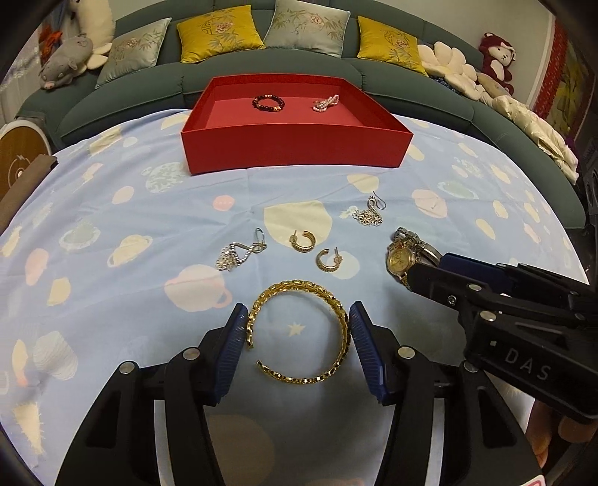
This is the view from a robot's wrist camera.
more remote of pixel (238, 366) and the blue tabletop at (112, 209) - the blue tabletop at (112, 209)
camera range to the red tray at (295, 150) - 8 inches
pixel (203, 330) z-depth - 5 inches
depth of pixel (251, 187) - 8 inches
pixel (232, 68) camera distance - 25 inches
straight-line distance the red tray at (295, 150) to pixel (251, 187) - 2 inches
